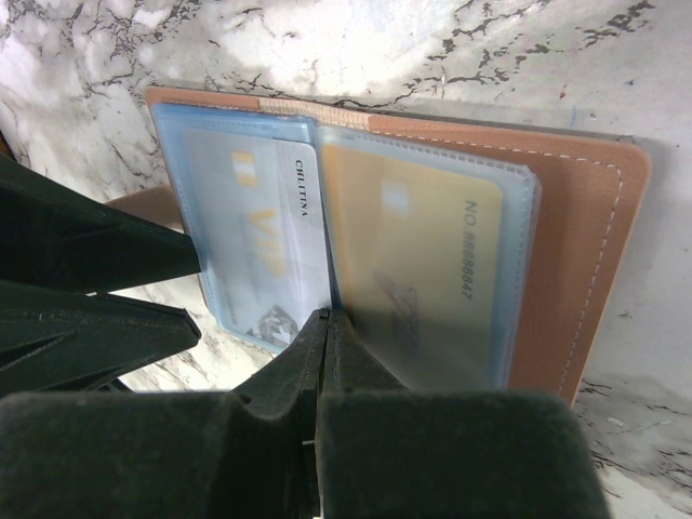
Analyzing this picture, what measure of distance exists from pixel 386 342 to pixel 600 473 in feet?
0.23

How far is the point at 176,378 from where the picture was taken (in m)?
0.30

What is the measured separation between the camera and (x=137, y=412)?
0.107 feet

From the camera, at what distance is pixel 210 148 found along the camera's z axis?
5.37 inches

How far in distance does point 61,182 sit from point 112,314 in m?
0.19

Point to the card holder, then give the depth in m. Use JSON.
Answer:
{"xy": [584, 249], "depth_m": 0.087}

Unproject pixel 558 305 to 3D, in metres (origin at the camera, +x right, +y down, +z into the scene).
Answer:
(0.048, 0.010, 0.096)

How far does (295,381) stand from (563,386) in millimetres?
70

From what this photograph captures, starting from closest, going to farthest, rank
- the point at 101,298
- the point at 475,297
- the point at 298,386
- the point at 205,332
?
the point at 298,386, the point at 475,297, the point at 101,298, the point at 205,332

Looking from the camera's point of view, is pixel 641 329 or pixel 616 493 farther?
pixel 616 493

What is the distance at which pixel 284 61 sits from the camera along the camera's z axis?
0.389 feet

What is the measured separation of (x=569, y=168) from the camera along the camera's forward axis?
8.2cm

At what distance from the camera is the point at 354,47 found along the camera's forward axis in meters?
0.10

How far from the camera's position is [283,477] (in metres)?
0.06

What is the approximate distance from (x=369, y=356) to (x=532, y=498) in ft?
0.23

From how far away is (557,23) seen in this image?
0.253ft

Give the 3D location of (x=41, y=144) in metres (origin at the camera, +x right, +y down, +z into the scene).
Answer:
(-0.190, -0.073, 0.258)

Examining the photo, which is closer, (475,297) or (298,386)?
(298,386)
